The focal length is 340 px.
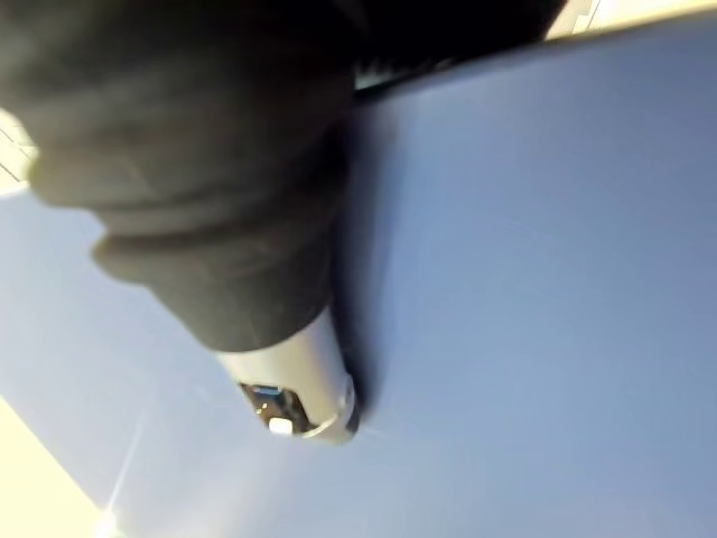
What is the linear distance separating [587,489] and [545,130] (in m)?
0.112

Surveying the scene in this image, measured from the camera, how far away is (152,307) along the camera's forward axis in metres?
0.123

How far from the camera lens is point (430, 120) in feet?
0.239

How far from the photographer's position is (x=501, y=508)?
12.6 centimetres

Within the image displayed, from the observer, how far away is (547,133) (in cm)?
7.0

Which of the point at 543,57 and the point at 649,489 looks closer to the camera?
the point at 543,57

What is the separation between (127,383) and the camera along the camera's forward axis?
16.4 cm

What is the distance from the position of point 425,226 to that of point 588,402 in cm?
6.6

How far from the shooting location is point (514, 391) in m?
0.098

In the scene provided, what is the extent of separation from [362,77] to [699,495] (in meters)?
0.153

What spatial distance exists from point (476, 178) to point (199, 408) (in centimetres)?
13.7

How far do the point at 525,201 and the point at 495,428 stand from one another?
2.77 inches

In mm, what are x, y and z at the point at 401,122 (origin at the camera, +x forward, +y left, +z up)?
(74, -12, 35)

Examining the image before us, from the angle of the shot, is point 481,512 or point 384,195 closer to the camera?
point 384,195

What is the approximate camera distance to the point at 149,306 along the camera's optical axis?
124 mm

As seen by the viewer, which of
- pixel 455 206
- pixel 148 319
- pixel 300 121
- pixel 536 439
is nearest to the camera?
pixel 300 121

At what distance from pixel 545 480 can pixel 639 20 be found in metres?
0.125

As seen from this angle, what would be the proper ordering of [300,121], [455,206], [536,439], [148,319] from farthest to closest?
1. [148,319]
2. [536,439]
3. [455,206]
4. [300,121]

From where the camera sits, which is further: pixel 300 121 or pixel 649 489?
pixel 649 489

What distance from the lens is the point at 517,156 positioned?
74 millimetres

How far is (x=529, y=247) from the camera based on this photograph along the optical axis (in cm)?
8.2

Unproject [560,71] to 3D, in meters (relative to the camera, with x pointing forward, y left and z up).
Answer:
(0.063, -0.040, 0.040)

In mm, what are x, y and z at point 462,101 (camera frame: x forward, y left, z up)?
(69, -23, 37)
